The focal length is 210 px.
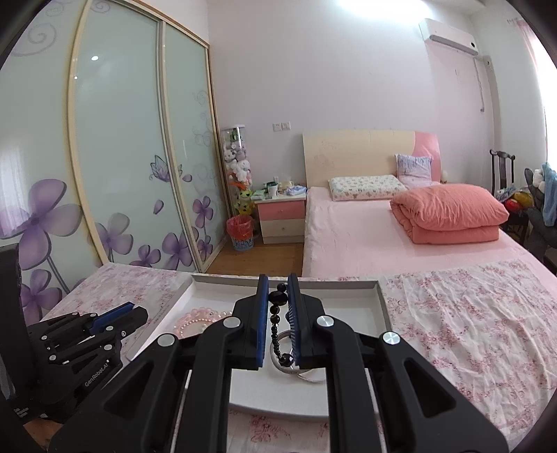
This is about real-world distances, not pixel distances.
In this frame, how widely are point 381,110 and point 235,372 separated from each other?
7.544ft

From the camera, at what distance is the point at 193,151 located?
165.7 cm

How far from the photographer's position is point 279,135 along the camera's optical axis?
2.018 metres

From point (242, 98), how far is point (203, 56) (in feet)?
2.281

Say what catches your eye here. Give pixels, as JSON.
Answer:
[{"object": "black bead bracelet", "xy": [276, 313]}]

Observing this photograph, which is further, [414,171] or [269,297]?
[414,171]

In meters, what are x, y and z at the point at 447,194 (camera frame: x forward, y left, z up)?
(0.903, -0.936, 0.176)

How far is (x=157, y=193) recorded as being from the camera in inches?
49.66

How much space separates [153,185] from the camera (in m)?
1.221

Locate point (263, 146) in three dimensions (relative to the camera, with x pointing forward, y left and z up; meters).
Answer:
(2.082, 0.149, 0.810)

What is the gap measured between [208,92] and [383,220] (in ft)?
6.661

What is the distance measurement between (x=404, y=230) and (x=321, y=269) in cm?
60.4

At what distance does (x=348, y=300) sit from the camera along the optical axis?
305 millimetres

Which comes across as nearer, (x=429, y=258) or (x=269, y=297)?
(x=269, y=297)

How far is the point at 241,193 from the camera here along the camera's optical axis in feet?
6.863

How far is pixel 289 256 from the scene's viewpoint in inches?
72.52

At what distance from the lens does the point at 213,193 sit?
2015 millimetres

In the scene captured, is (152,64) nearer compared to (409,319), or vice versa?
(409,319)
